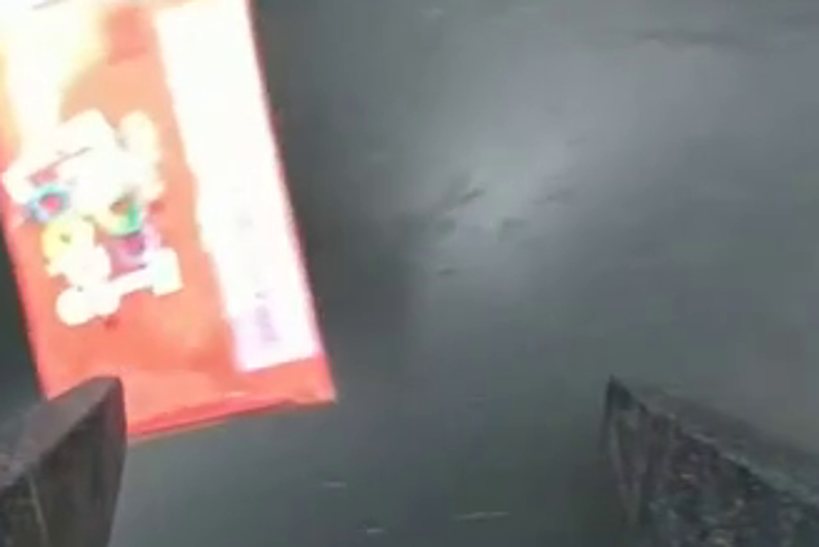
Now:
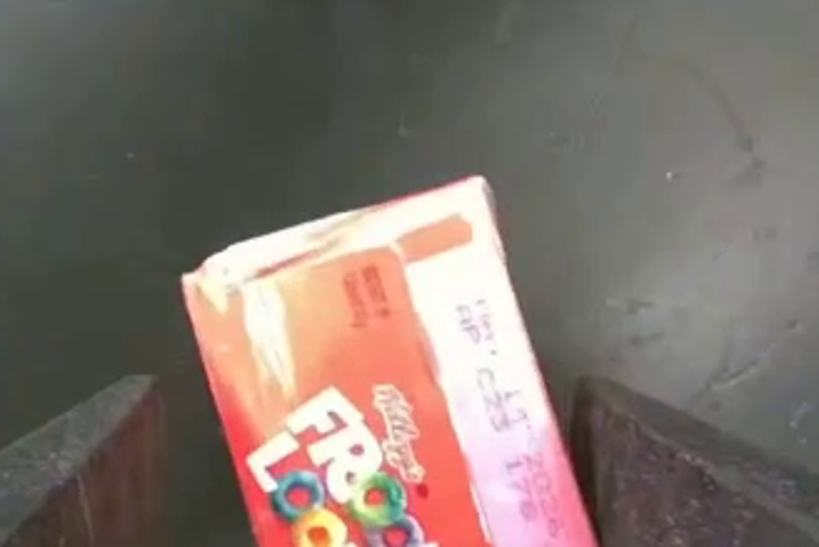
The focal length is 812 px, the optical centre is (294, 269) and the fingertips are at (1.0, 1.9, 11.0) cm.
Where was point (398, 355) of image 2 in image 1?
[147, 90]
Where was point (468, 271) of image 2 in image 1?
[213, 28]
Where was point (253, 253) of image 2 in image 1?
out of view
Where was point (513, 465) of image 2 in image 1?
[238, 190]
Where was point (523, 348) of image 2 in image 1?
[257, 94]
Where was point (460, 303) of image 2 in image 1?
[206, 56]
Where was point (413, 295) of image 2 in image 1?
[163, 41]
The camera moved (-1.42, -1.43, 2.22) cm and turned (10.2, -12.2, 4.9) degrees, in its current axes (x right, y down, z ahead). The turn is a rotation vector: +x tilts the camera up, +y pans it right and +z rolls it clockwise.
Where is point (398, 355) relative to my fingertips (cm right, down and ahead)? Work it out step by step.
In image 1: (147, 90)
Lens distortion: small
Corrected for the turn = (147, 90) rotated by (-10.2, 12.2, -4.9) degrees = (315, 245)
Parallax in y = 245 - 355 = -110 px
Pixels from centre = 245 - 269 = -24 px
Depth = (focal length * move down - pixels from centre * move ahead) / parallax = (812 * (-1.43) - (-24) * 2.22) / (-110) = (-1161.16 - (-53.28)) / (-110) = -1107.88 / (-110) = 10.1 cm
Right of the camera = (x - centre x) * depth / focal length = (398 - 294) * 10.1 / 812 = 1.3 cm
Down from the camera = (y - centre y) * depth / focal length = (355 - 269) * 10.1 / 812 = 1.1 cm
Offset = (right, down, depth) - fingertips = (1.3, 1.1, 10.1) - (1.0, 1.9, 11.0) = (0.3, -0.8, -0.9) cm
Would closing now pinch that exact spot? maybe
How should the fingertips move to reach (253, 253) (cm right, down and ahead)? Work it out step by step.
In image 1: out of view, so can't triangulate
Estimated depth ~ 11.2 cm
Right of the camera = (x - centre x) * depth / focal length = (253 - 294) * 11.2 / 812 = -0.6 cm
Down from the camera = (y - centre y) * depth / focal length = (253 - 269) * 11.2 / 812 = -0.2 cm
Offset = (right, down, depth) - fingertips = (-0.6, -0.2, 11.2) - (1.0, 1.9, 11.0) = (-1.6, -2.1, 0.2) cm
Would closing now pinch that exact spot? no
